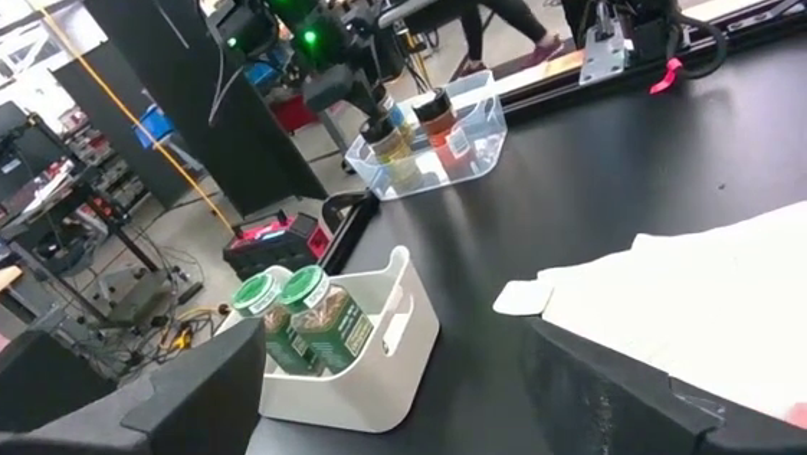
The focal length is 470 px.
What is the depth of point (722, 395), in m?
0.24
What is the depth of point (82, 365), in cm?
232.7
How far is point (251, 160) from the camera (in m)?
3.12
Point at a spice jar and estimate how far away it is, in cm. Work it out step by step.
Location: (333, 324)
Edge pixels: (302, 336), (349, 294)
Span in the image = √((349 - 302)² + (336 - 294)²) = 63 px
True span ≈ 5.2 cm
Distance from the camera = focal length · true span / span in the image = 470 · 5.2 / 63 = 38.8 cm
